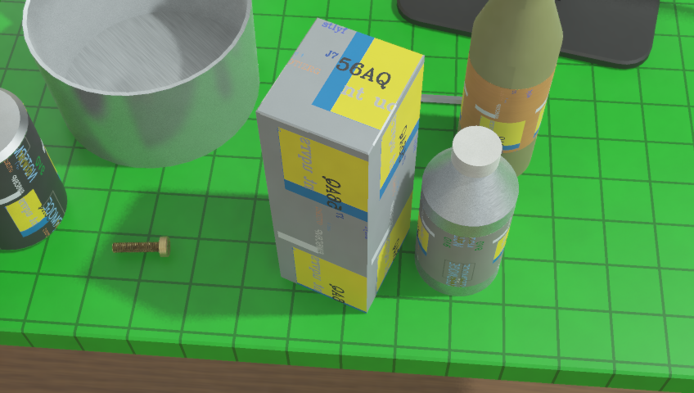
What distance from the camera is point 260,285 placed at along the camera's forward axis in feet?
2.268

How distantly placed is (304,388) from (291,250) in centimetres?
86.3

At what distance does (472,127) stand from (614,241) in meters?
0.187

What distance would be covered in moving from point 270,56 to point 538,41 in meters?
0.272

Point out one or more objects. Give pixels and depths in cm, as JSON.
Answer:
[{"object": "bottle", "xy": [465, 214], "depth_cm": 59.7}]

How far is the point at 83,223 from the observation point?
28.38 inches

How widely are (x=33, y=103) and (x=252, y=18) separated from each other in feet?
0.670

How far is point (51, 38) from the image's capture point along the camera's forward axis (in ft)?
2.488

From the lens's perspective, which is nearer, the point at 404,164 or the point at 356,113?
the point at 356,113

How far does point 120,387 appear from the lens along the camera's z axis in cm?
147.6

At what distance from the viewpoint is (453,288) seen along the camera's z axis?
67.5cm

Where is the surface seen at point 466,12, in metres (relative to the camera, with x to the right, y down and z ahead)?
(0.102, -0.158, 0.816)

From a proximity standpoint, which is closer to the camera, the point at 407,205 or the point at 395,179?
the point at 395,179

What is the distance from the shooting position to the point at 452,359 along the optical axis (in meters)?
0.659

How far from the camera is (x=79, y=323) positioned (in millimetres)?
677

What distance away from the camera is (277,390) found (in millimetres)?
1470

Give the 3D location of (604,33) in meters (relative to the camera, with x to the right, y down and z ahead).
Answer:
(0.217, -0.138, 0.802)

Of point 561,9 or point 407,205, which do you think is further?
point 561,9
